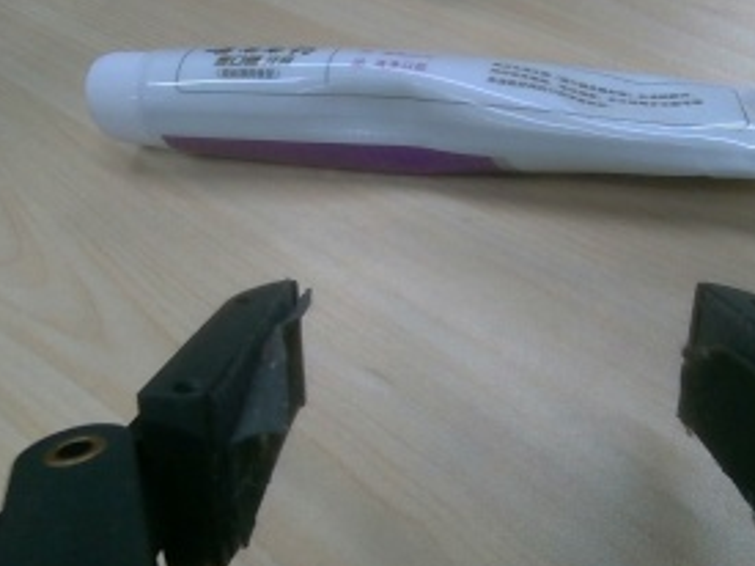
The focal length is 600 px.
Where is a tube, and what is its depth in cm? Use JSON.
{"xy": [361, 108], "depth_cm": 15.9}
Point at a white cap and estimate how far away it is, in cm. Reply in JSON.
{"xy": [116, 70], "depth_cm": 17.1}
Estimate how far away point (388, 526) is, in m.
0.125
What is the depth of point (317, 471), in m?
0.133
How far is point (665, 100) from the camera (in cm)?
15.0
